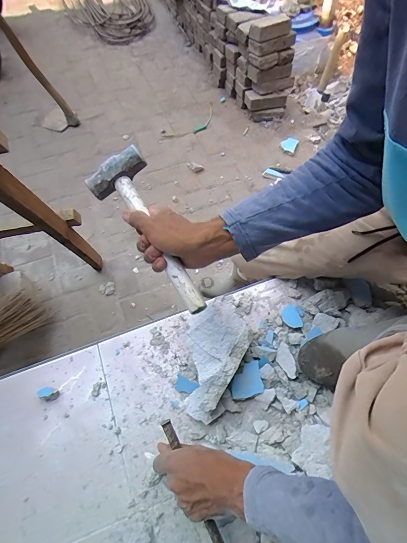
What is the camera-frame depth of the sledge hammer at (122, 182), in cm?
46.3
